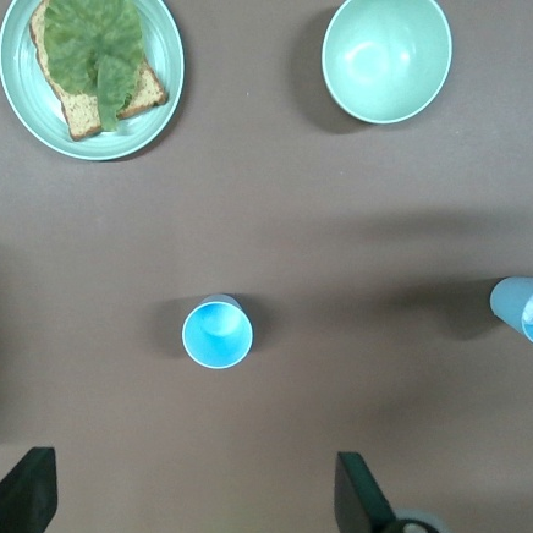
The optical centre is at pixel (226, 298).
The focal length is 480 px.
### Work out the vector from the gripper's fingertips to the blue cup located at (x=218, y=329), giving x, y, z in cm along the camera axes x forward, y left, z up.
(43.2, 0.0, 2.4)

